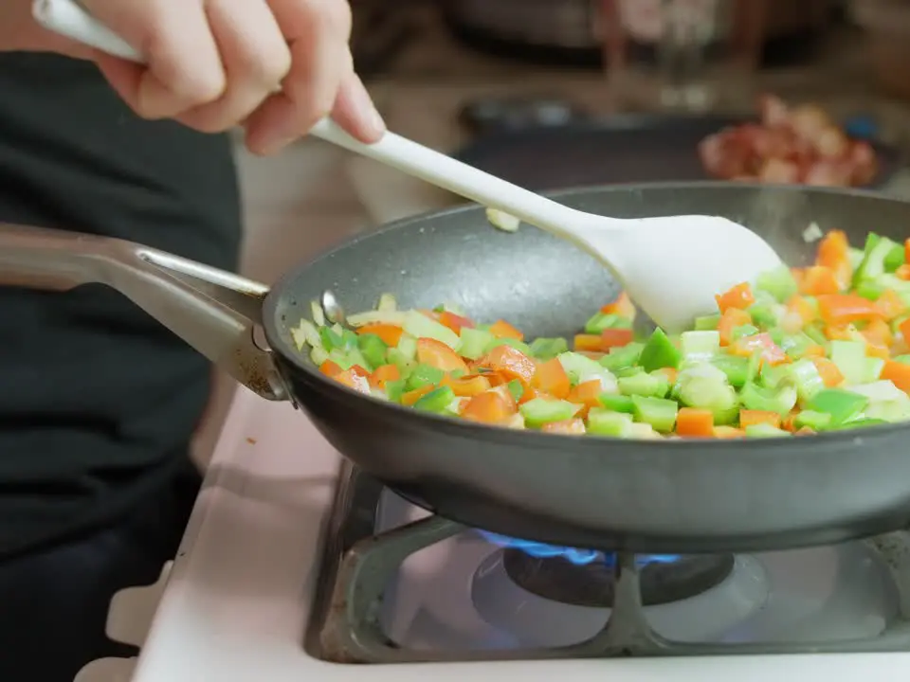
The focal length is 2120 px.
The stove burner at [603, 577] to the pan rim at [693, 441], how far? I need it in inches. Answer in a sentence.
The vector from the stove burner at [603, 577] to the pan rim at [693, 441] has a length of 5.3 inches.
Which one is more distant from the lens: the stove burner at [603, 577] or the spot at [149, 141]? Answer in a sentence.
Depth comparison of the stove burner at [603, 577] and the spot at [149, 141]: the farther is the spot at [149, 141].
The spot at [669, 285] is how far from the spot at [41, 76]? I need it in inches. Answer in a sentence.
The spot at [41, 76] and the spot at [669, 285] sit about 13.5 inches from each other.
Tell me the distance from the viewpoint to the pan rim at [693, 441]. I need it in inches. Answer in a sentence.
The range from the camera to the pan rim at [693, 441] is 26.3 inches.
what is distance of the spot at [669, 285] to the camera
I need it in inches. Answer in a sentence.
In this image, the depth of the spot at [669, 285] is roughly 35.1 inches.
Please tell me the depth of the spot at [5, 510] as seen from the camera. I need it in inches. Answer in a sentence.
From where the picture was taken, the spot at [5, 510] is about 38.6 inches away.
